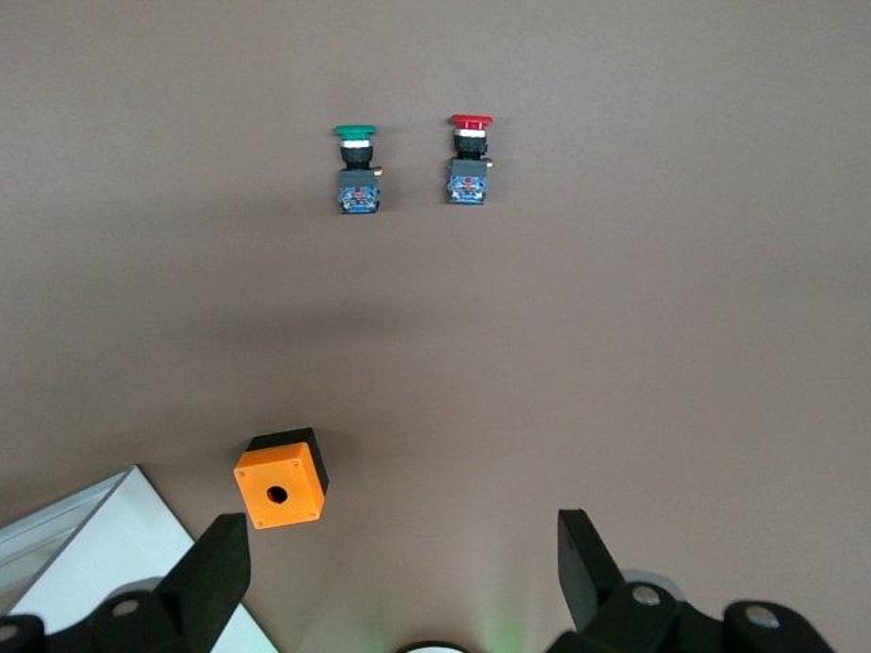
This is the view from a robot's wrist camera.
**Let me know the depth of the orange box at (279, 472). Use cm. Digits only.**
54.3

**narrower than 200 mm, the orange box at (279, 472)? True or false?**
true

